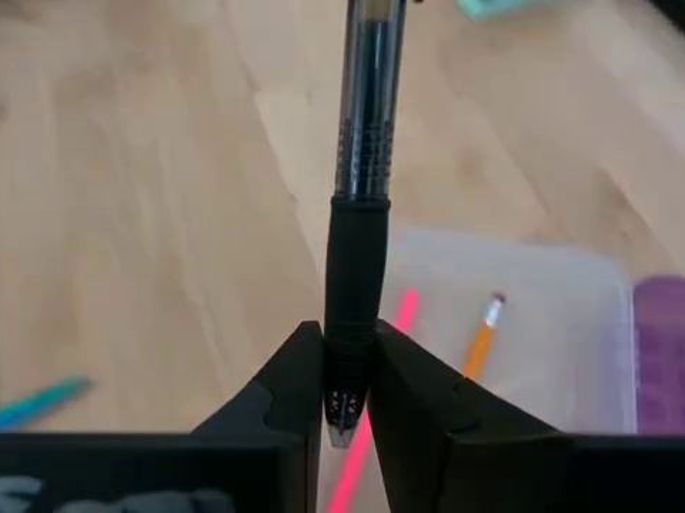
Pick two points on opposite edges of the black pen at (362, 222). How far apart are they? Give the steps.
Physical size ≈ 1.1 cm
Edges: (330, 220), (387, 224)
Size in the image = √((387 − 330)² + (224 − 220)²) = 57 px
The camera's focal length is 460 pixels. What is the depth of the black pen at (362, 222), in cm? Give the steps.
Distance from the camera = focal length × physical size / size in the image = 460 × 1.1 / 57 = 8.9 cm
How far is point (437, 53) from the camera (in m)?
0.332
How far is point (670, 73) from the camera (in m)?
0.308
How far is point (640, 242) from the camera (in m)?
0.258
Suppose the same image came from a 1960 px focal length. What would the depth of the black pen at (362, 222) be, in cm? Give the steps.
Distance from the camera = focal length × physical size / size in the image = 1960 × 1.1 / 57 = 37.8 cm
